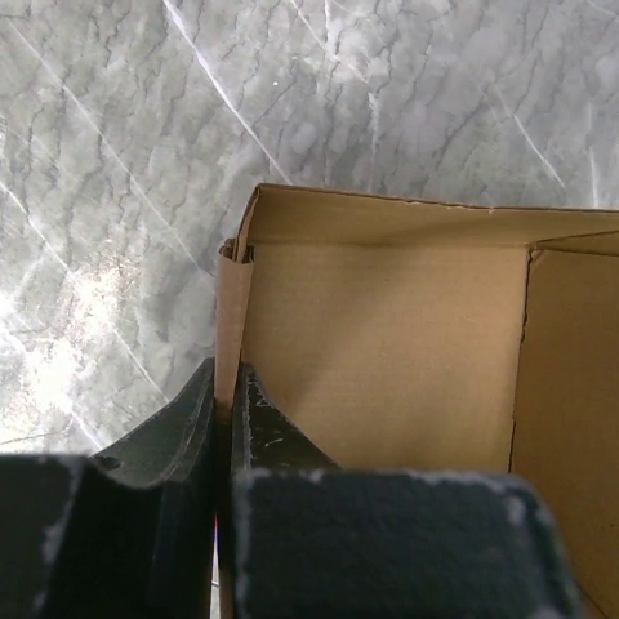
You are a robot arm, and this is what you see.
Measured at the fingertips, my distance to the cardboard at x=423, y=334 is 2.9 inches.
